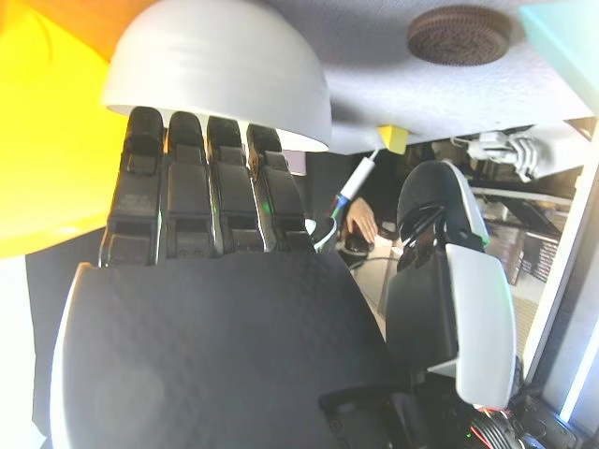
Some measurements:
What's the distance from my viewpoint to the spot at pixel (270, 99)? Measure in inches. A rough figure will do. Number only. 5
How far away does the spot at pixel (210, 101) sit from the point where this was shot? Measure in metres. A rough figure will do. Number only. 0.11
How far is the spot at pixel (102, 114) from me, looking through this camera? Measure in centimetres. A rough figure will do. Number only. 21
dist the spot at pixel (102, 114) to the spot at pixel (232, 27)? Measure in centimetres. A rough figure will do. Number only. 15
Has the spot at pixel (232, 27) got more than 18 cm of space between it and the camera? No.
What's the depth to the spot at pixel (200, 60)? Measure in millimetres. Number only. 107
